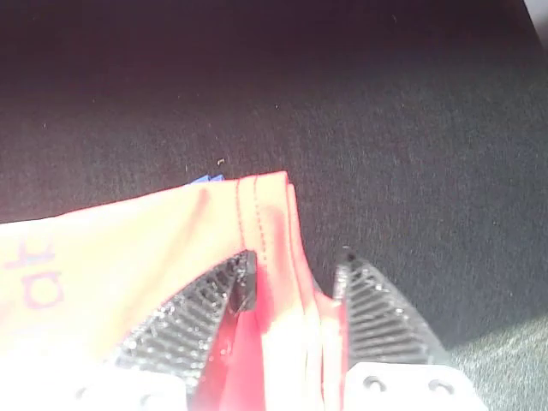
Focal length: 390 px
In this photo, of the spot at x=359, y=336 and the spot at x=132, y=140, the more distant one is the spot at x=132, y=140.
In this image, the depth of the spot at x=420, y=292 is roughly 0.246m.
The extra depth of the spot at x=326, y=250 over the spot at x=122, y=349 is 0.150m.
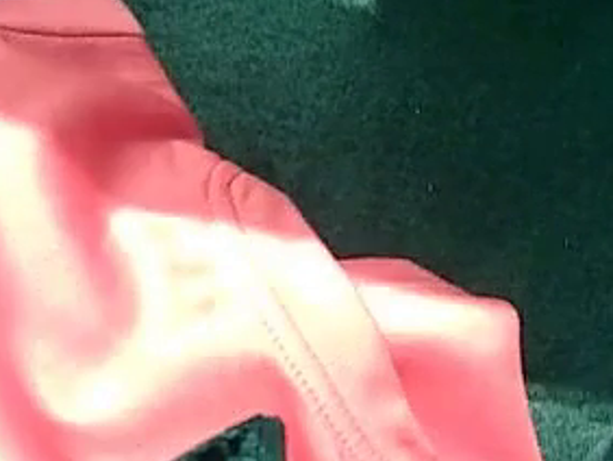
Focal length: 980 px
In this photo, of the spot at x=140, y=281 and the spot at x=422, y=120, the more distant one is the spot at x=422, y=120.
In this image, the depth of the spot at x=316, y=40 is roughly 0.318m.
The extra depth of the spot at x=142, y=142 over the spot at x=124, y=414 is 0.039m.
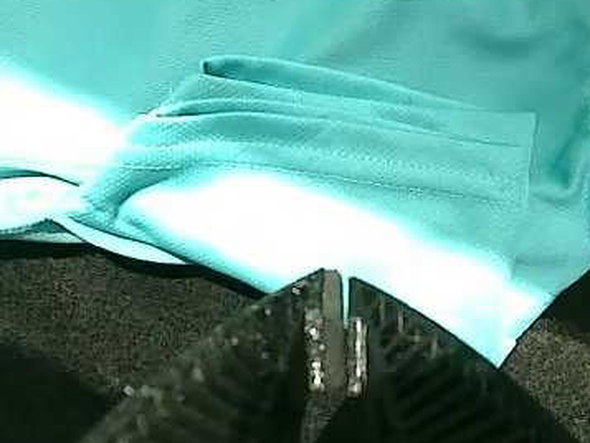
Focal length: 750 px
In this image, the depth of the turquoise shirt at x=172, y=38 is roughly 0.234m.
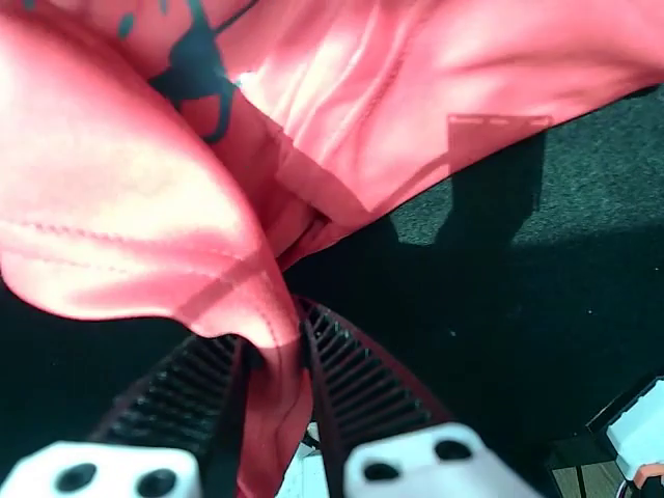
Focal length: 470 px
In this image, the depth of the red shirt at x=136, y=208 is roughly 0.115m.
